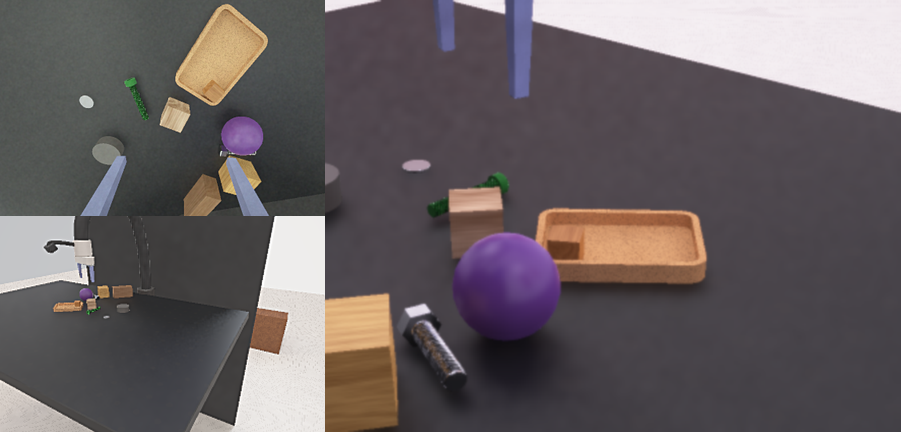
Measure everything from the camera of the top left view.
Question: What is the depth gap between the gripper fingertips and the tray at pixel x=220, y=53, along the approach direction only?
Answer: 11.2 centimeters

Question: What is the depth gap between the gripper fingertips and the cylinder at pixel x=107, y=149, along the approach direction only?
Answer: 9.6 centimeters

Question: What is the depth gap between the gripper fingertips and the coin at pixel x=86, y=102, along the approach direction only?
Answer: 11.4 centimeters

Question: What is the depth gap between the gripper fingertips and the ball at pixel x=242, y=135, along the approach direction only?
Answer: 6.4 centimeters

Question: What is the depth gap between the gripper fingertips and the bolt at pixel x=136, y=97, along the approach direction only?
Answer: 10.4 centimeters

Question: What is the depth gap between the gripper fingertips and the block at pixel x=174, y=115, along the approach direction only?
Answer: 8.3 centimeters

